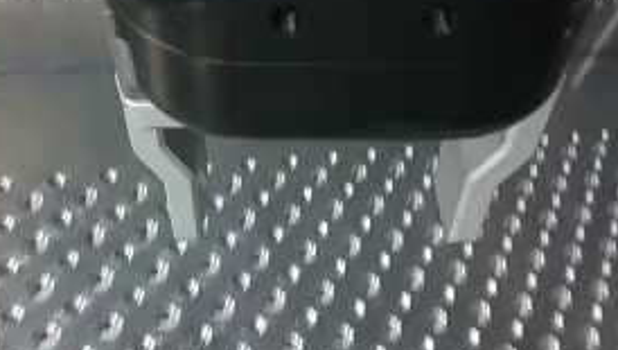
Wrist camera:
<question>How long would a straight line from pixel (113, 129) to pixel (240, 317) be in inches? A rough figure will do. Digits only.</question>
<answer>4</answer>
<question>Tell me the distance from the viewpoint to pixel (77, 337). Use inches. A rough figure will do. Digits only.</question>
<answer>9</answer>
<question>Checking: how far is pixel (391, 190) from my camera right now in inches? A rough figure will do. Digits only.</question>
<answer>12</answer>
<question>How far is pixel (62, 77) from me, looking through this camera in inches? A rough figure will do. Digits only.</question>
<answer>12</answer>
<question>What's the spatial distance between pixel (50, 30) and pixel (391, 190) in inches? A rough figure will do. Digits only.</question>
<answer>7</answer>
